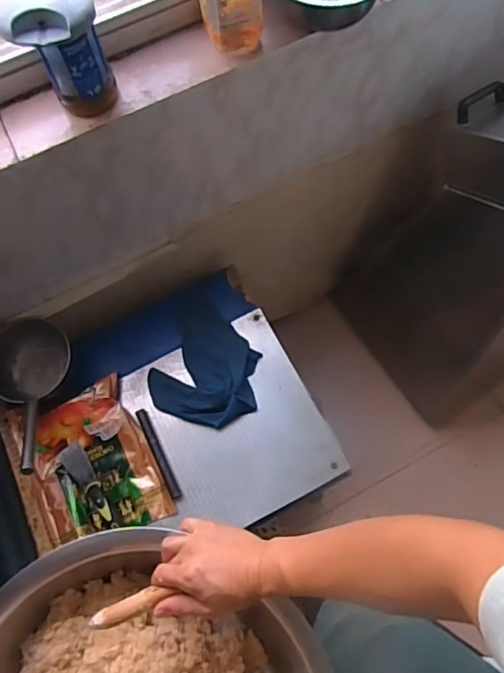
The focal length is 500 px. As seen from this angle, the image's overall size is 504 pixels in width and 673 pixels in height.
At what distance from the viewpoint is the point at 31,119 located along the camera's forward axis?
28.37 inches

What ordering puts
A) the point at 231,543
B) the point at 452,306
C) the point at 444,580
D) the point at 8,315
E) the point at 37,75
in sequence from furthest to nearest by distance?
the point at 452,306, the point at 8,315, the point at 37,75, the point at 231,543, the point at 444,580

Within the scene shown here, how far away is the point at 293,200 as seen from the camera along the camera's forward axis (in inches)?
43.65

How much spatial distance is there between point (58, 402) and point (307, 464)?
0.488m

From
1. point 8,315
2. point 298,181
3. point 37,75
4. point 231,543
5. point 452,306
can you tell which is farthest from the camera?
point 452,306

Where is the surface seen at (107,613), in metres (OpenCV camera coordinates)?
(-0.157, 0.301, 0.551)

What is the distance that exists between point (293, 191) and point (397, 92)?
274 mm

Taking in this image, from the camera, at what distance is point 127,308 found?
3.301 feet

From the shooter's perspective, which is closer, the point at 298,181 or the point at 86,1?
the point at 86,1

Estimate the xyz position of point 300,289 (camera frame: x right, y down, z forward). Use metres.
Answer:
(0.136, -0.134, 1.424)

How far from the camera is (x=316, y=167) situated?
3.445 ft

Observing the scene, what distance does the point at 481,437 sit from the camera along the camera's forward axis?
137.7 cm

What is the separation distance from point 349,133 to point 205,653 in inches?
36.13

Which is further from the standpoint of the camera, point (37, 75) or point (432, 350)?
point (432, 350)

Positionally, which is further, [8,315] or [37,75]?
[8,315]

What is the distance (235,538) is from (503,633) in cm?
30.7

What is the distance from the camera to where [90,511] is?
92.1cm

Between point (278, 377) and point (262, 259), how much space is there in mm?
367

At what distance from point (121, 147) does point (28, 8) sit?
8.54 inches

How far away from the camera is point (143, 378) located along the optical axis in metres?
1.012

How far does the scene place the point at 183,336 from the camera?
1.024 metres

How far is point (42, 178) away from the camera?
0.725 m

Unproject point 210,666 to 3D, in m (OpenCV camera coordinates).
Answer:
(-0.051, 0.400, 0.618)
